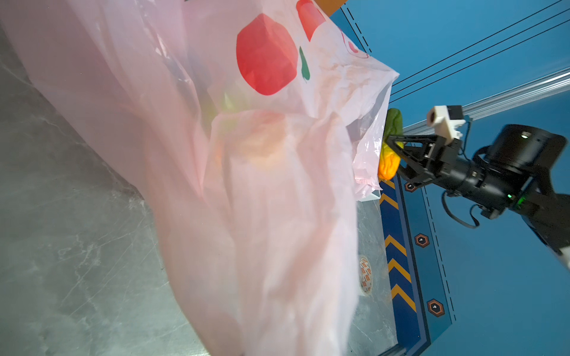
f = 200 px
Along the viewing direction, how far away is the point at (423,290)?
around 68.0 centimeters
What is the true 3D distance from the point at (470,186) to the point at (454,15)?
around 43.1 centimeters
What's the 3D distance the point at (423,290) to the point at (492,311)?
around 16.0 centimeters
